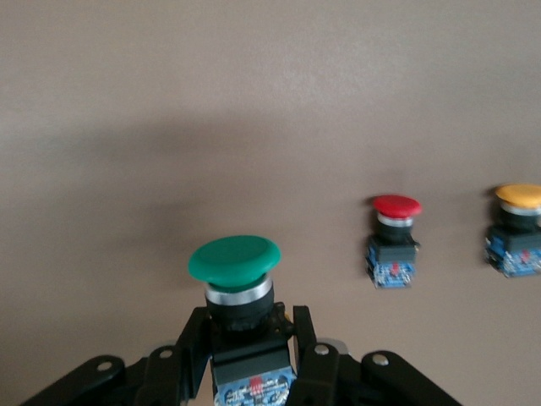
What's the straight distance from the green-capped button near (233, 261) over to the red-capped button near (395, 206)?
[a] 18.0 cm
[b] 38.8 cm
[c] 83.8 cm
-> [a]
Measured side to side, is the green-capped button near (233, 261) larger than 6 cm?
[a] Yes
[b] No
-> [b]
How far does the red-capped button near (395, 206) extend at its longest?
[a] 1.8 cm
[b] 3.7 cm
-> [b]
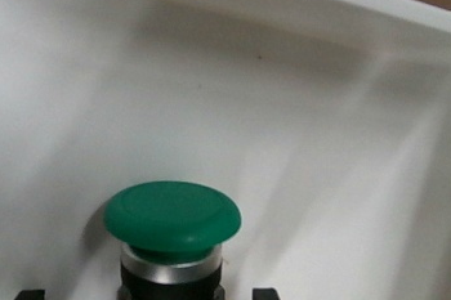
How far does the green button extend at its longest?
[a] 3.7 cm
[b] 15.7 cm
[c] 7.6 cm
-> [a]
